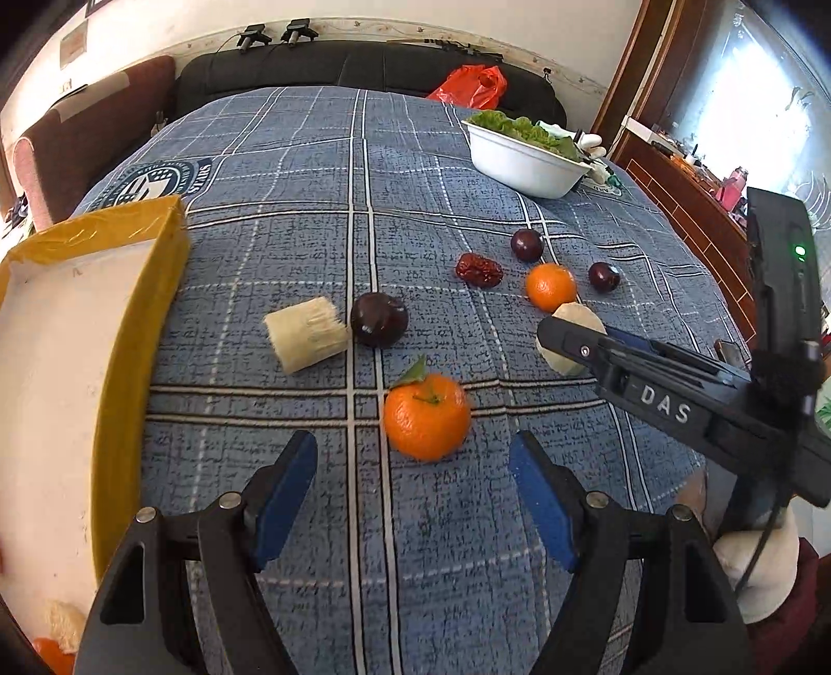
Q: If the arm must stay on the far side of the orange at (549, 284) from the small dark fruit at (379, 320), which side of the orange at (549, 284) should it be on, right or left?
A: right
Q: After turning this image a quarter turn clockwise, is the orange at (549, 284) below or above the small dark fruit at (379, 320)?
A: below
